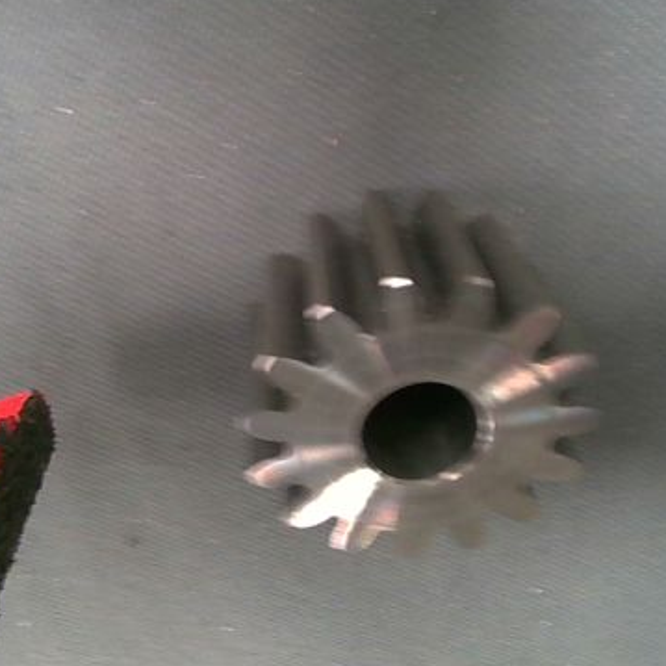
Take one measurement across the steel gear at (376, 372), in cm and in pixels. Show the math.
Real size ≈ 3.7 cm
Edge pixels: (256, 372), (583, 372)
Size in the image = 583 − 256 = 327 px
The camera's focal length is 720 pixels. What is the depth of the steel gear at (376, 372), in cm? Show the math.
Depth = focal length × real size / size in the image = 720 × 3.7 / 327 = 8.1 cm
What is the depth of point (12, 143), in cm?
8.9
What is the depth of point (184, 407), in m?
0.11
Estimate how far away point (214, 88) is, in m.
0.09
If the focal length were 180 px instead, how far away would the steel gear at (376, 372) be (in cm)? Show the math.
Depth = focal length × real size / size in the image = 180 × 3.7 / 327 = 2.0 cm
